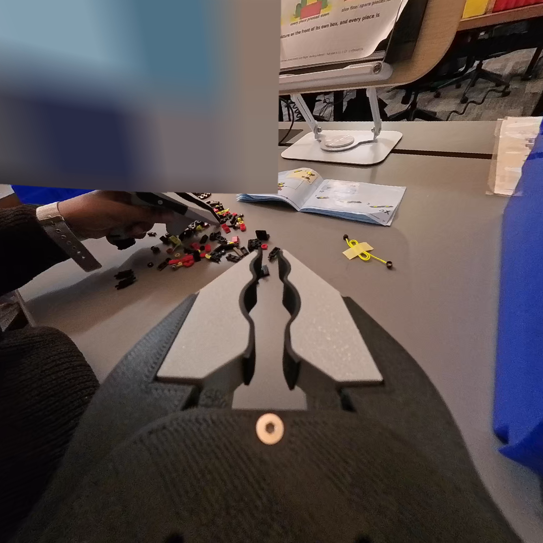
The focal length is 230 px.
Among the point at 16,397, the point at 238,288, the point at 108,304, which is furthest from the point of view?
the point at 108,304

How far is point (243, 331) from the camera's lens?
0.255 ft

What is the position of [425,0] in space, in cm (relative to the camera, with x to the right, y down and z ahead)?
(18.6, -32.9, 27.6)

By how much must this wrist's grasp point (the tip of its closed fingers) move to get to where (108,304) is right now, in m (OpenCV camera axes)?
(-0.212, 0.058, 0.143)

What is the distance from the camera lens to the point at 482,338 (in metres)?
0.19

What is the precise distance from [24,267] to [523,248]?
20.50 inches

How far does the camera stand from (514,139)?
387mm

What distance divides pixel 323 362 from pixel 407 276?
217 mm

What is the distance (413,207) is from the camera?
317mm

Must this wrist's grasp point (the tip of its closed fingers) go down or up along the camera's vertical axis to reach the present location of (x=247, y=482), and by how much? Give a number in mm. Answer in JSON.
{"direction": "down", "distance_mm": 54}

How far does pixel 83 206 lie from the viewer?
0.28m

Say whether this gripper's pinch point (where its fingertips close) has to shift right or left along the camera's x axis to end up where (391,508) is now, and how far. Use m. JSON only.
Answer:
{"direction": "right", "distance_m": 0.021}

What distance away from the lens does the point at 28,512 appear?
13.9 cm

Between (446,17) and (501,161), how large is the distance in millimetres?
211

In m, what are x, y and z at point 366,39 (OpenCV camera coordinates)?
(0.132, -0.322, 0.316)

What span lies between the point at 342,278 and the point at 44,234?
0.36 meters

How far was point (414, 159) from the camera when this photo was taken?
0.41 m

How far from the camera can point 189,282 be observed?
11.70 inches

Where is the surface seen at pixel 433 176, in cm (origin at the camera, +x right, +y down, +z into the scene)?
(25.7, -15.1, 36.1)

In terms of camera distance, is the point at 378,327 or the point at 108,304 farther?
the point at 108,304

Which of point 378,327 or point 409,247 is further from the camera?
point 409,247

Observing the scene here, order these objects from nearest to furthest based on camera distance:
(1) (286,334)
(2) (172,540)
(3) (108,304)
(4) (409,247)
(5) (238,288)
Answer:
(2) (172,540) → (1) (286,334) → (5) (238,288) → (4) (409,247) → (3) (108,304)

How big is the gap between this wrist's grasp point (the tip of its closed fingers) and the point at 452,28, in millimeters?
374

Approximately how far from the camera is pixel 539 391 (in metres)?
0.10

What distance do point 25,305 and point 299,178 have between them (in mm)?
458

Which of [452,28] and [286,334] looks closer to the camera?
[286,334]

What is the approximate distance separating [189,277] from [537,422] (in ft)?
1.01
